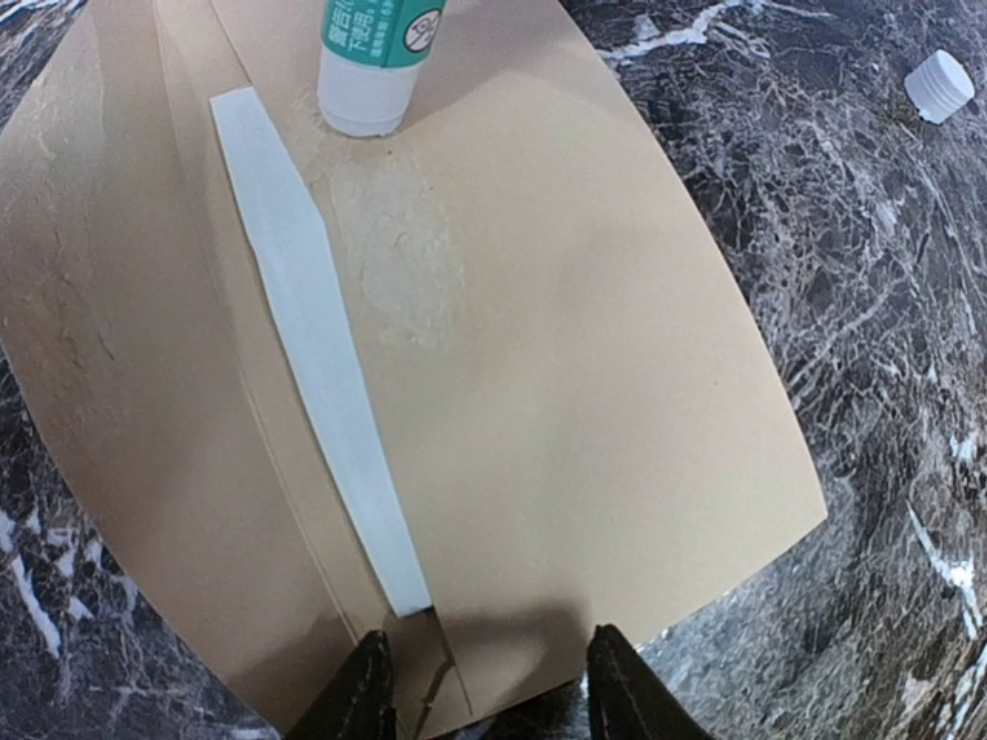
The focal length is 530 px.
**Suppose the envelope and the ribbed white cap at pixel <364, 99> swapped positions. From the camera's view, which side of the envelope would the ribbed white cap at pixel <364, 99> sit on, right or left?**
Right

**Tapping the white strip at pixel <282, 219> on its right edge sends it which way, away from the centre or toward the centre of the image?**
Away from the centre

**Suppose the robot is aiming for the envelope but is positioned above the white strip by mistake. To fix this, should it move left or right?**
Right

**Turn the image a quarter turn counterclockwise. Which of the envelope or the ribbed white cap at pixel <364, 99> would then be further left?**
The ribbed white cap

